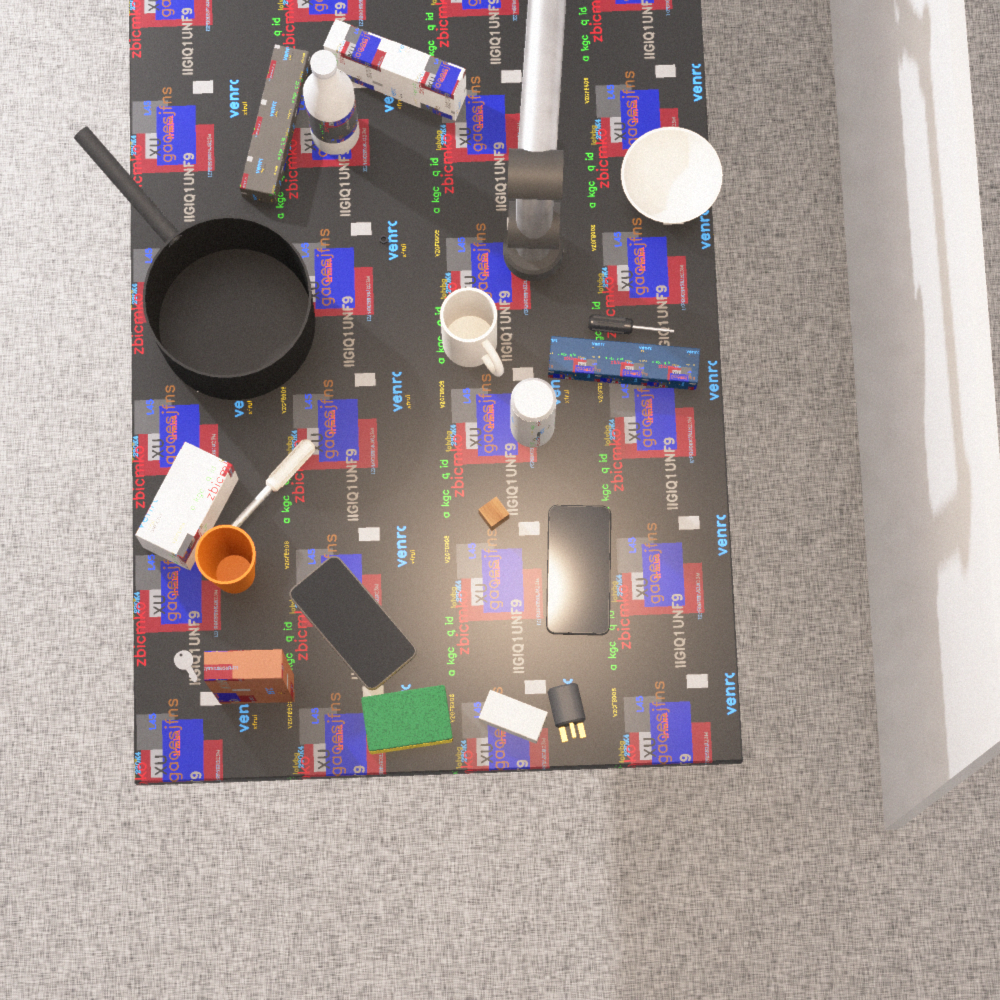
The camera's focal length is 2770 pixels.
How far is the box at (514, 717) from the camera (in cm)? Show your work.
Real size ≈ 7.3 cm
Opposite edges: (484, 705), (542, 728)
Apparent size = √((542 - 484)² + (728 - 705)²) = 62 px
Depth = focal length × real size / apparent size = 2770 × 7.3 / 62 = 326.1 cm
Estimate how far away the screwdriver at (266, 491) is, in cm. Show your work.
Real size ≈ 13.6 cm
Opposite edges: (235, 525), (311, 442)
Apparent size = √((311 - 235)² + (525 - 442)²) = 113 px
Depth = focal length × real size / apparent size = 2770 × 13.6 / 113 = 333.4 cm
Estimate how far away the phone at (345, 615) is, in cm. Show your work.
Real size ≈ 15.8 cm
Opposite edges: (310, 573), (395, 673)
Apparent size = √((395 - 310)² + (673 - 573)²) = 131 px
Depth = focal length × real size / apparent size = 2770 × 15.8 / 131 = 334.1 cm
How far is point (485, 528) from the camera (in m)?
3.328
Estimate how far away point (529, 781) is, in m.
4.046
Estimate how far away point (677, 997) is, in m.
3.977
